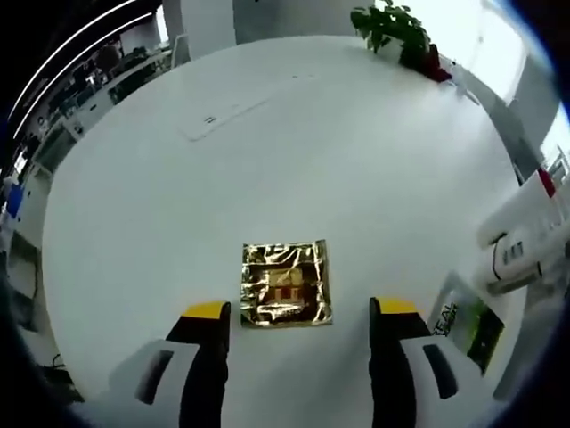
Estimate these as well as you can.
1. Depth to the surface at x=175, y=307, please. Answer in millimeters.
117 millimeters.
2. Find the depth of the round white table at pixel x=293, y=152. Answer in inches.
7.6 inches.
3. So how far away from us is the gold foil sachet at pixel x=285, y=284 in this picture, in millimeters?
129 millimeters.
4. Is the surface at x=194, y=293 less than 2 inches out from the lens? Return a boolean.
False
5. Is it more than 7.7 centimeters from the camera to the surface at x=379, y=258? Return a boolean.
True
